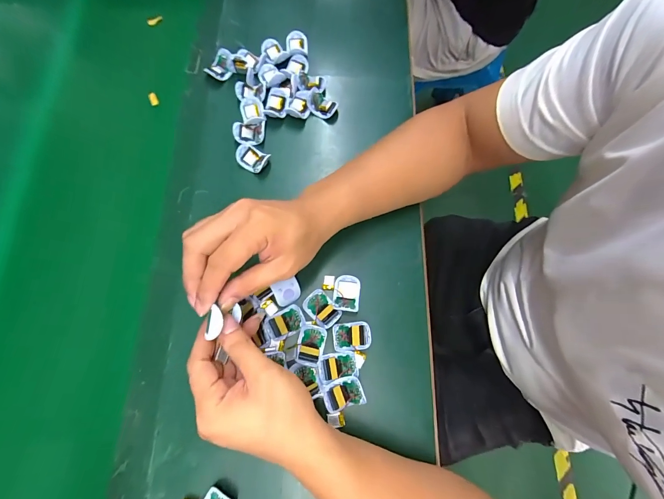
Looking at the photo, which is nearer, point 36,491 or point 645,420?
point 645,420

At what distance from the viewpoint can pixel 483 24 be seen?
71.4cm

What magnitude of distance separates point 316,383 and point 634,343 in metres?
0.268

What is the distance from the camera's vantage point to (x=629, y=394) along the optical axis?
0.751ft

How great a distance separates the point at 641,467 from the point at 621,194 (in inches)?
7.67

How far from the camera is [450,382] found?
477 millimetres

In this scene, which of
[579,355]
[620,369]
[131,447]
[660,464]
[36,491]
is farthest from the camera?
[36,491]

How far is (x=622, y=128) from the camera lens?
9.13 inches

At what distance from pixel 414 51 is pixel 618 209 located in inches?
26.60

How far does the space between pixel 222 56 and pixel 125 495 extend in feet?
1.782

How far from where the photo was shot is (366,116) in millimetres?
455

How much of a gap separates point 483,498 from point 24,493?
0.549 m

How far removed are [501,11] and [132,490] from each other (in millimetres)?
1052

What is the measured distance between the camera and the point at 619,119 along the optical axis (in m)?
0.233

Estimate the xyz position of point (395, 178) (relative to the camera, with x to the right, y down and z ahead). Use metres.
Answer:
(0.070, -0.079, 0.344)

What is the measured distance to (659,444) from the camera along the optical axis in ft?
0.660

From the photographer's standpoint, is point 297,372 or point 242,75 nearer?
point 297,372

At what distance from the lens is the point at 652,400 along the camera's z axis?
0.700 ft

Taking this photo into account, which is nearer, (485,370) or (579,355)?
(579,355)

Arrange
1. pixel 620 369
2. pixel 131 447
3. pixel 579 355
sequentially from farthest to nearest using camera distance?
pixel 131 447 > pixel 579 355 > pixel 620 369

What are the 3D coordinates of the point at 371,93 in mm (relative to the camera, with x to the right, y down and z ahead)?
(59, -234, 466)

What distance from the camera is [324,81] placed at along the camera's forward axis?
45.0 centimetres

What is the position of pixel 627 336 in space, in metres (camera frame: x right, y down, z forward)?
(0.218, 0.064, 0.229)
